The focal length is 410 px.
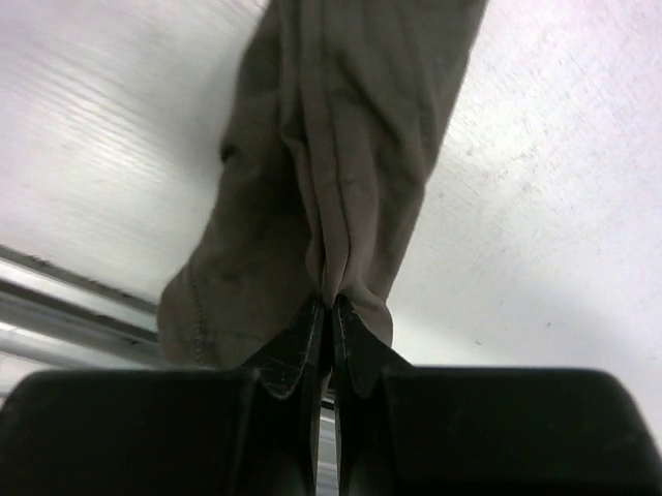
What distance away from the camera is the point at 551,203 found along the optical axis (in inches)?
9.50

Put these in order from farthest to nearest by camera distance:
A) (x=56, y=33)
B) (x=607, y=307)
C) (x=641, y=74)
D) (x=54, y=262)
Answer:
(x=607, y=307), (x=641, y=74), (x=54, y=262), (x=56, y=33)

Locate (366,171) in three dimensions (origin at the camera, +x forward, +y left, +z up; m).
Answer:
(0.162, -0.015, 0.030)

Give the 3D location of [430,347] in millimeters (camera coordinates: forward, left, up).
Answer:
(271, -68, -67)

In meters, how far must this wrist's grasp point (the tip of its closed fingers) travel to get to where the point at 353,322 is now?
0.04

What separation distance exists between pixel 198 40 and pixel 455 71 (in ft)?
0.36

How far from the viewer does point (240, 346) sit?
181mm

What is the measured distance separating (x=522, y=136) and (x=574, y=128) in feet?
0.11

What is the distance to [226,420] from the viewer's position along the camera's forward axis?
1.25 inches

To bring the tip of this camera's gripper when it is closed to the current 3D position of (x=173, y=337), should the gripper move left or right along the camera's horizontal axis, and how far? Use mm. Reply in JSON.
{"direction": "left", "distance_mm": 70}

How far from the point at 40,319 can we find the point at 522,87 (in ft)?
0.87

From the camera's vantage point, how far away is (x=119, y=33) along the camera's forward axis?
15.1cm

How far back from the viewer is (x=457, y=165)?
0.21m

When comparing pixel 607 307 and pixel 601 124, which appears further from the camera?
pixel 607 307

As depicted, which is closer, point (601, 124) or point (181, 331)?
point (181, 331)

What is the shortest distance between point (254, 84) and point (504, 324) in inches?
8.81

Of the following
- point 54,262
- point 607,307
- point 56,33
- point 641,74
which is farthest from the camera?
point 607,307

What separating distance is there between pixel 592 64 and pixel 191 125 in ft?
0.66

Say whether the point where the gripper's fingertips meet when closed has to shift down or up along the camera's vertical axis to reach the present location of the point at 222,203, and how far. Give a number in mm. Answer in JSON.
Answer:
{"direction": "up", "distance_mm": 38}

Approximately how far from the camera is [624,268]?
0.937 ft

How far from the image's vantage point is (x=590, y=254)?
0.886ft

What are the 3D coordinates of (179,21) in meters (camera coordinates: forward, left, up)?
(0.154, 0.057, 0.086)

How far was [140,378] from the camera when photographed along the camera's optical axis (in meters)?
0.03

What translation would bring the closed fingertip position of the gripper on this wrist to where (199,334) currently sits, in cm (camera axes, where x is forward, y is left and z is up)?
(3.6, 5.6, -2.1)

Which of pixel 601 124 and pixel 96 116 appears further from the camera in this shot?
pixel 601 124

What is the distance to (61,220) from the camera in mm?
176

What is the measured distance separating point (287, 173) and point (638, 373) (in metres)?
0.37
